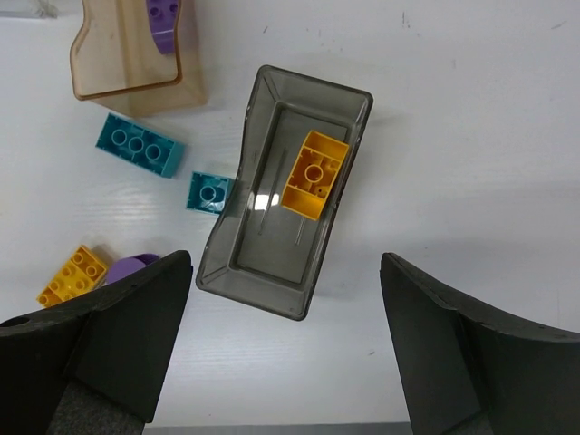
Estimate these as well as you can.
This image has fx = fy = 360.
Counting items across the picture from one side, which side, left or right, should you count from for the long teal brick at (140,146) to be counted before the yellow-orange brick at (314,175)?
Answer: Left
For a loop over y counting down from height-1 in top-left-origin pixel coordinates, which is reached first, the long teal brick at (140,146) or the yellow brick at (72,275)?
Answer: The yellow brick
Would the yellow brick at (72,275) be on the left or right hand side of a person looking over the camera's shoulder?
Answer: Left
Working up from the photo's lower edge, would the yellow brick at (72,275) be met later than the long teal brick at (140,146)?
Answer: No
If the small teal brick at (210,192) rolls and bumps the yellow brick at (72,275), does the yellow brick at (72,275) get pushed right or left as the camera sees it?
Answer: Left
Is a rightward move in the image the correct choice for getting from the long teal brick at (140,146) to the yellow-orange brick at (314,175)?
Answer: Yes
